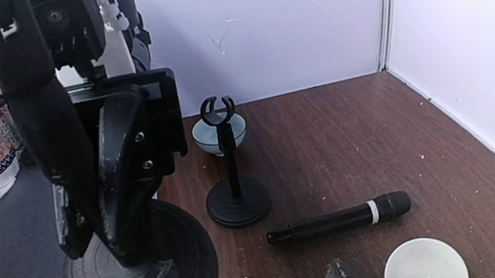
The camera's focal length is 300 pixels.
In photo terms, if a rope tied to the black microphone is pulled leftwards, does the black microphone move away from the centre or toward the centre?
Toward the centre.
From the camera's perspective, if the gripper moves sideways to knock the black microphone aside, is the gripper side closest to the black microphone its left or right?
Right.
